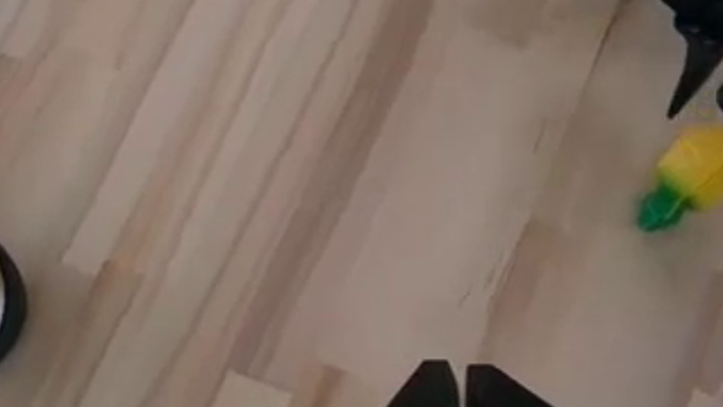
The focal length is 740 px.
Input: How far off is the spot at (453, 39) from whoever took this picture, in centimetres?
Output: 50.1 cm
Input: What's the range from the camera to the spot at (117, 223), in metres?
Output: 0.459 m
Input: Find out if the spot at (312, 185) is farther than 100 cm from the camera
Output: no
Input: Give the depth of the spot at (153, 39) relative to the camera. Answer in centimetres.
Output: 48.9 cm
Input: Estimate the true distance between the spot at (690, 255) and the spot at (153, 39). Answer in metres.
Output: 0.376 m
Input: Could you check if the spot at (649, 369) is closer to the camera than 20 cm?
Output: no
